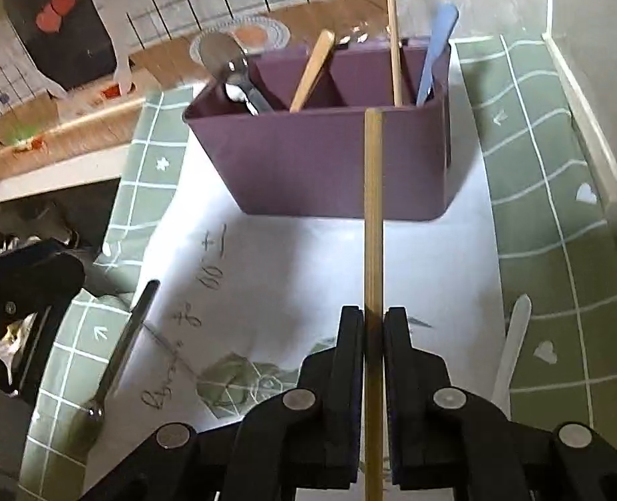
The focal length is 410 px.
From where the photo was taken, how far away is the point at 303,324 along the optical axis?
27.9 centimetres

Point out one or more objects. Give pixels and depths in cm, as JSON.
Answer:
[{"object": "metal spoon", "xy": [116, 360], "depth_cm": 30.9}, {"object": "blue handle", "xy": [436, 54], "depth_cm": 24.3}, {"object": "purple utensil holder", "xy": [335, 154], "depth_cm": 26.3}, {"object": "white utensil", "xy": [512, 347], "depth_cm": 22.1}, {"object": "wooden handle", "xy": [312, 71], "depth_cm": 28.7}]

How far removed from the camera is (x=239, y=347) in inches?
11.18

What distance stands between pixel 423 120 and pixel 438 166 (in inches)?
1.71

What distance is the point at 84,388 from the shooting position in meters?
0.300

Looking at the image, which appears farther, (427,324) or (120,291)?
(120,291)

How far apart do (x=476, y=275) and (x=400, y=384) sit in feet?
0.645

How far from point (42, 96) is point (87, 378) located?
1.394 ft

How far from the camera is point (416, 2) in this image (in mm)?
311

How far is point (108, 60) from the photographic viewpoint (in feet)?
1.375

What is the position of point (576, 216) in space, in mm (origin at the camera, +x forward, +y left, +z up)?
(221, -170, 19)

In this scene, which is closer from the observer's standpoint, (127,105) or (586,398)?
(586,398)

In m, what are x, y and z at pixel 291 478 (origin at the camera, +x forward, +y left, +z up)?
(0.067, 0.004, -0.042)

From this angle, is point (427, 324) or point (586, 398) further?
point (427, 324)

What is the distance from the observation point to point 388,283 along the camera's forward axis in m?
0.276

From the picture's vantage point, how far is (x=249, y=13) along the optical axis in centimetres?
35.2

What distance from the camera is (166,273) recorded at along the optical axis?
13.59 inches

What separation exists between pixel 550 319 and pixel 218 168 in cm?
26.4
